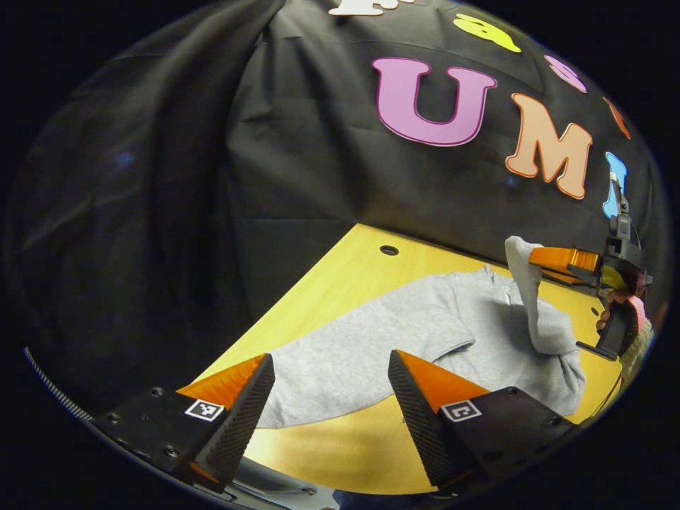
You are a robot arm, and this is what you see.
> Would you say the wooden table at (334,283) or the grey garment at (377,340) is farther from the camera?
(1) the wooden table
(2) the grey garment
1
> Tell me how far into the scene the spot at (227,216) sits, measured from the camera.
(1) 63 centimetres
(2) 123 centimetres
1
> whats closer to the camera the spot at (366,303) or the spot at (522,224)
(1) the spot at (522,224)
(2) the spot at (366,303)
2
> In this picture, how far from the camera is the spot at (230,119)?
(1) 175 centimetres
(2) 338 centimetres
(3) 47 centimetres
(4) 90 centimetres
3
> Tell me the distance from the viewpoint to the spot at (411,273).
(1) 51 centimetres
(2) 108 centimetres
1
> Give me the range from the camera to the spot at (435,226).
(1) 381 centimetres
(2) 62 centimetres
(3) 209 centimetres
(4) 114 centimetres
2
